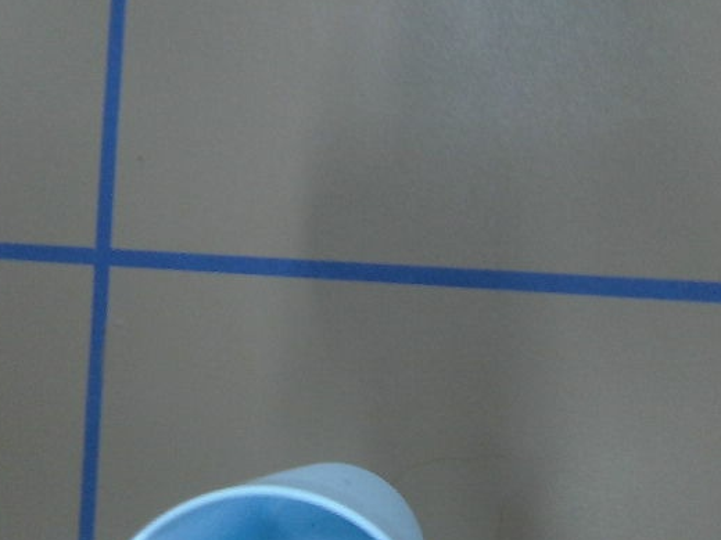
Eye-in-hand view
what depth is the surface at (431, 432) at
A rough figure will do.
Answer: Somewhere near 34 cm.
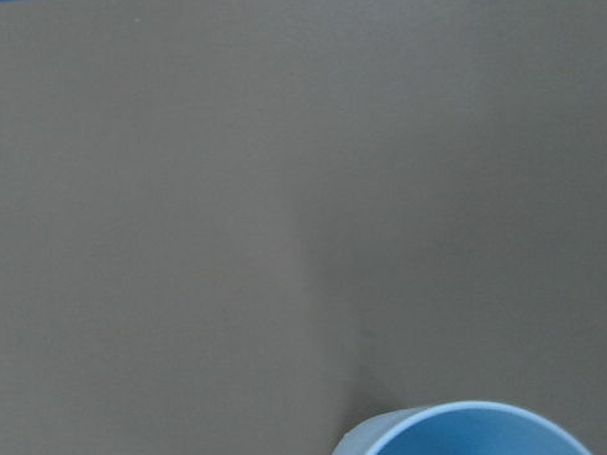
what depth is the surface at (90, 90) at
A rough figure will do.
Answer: Somewhere near 22 cm.
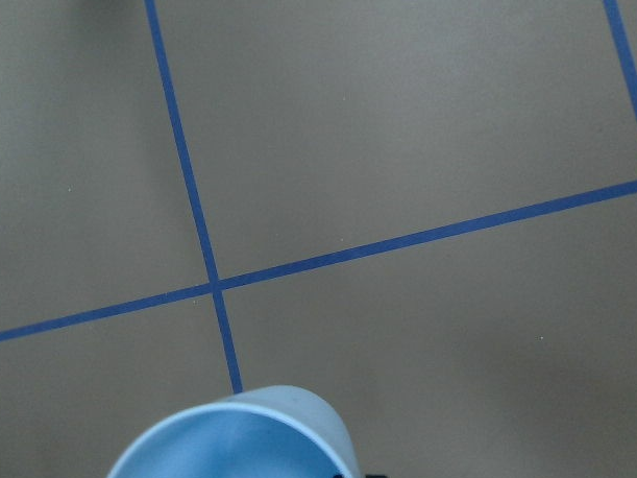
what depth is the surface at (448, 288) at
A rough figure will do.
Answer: Somewhere near 42 cm.
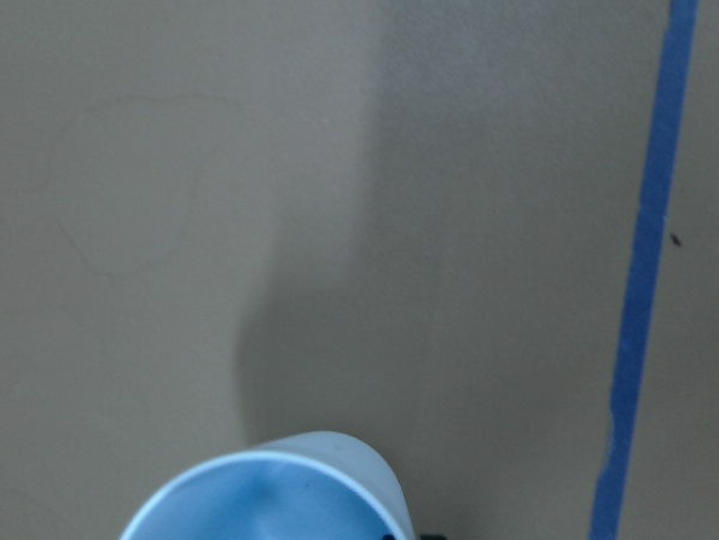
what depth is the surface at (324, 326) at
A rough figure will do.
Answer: Somewhere near 21 cm.
